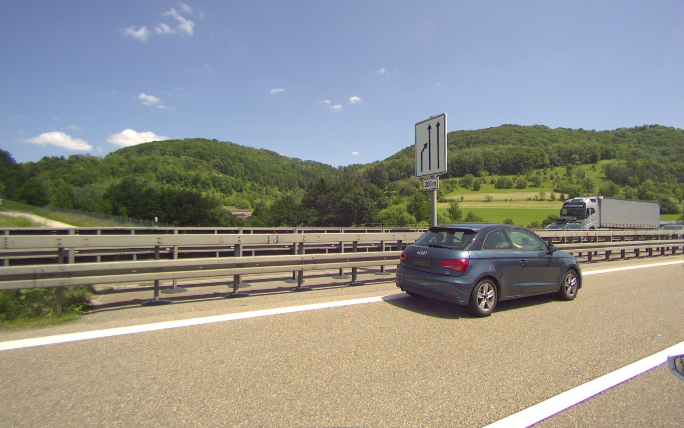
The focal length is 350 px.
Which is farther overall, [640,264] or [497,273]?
[640,264]

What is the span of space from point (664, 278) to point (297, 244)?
30.9 feet

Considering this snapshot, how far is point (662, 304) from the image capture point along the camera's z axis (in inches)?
243

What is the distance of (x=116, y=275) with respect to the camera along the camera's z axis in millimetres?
5402

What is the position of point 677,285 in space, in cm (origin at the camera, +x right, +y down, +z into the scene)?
(765, 153, 808)

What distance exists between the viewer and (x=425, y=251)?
5181mm

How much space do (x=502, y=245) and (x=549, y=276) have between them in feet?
4.43

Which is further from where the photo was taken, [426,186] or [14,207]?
[14,207]

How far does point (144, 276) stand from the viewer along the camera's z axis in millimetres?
5618

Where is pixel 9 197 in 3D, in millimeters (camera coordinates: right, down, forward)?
(-11457, -622, 11984)

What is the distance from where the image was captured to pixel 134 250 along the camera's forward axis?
267 inches

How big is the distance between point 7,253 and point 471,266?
7.92 m

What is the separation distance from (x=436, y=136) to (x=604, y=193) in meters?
36.3

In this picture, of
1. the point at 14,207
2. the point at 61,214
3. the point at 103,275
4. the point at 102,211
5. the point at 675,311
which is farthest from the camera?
the point at 102,211

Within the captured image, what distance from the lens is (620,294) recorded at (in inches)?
277

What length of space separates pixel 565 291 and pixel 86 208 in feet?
281

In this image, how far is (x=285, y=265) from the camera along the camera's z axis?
6.83 meters

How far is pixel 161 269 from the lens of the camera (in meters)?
5.71

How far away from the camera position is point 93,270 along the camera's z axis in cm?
531

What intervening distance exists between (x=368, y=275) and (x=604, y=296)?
491cm

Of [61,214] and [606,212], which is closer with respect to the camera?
[606,212]

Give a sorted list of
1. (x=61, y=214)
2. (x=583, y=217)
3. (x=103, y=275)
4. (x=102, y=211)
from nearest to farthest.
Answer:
1. (x=103, y=275)
2. (x=583, y=217)
3. (x=61, y=214)
4. (x=102, y=211)

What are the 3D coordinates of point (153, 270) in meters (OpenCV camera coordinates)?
(-3.11, 0.84, 5.70)
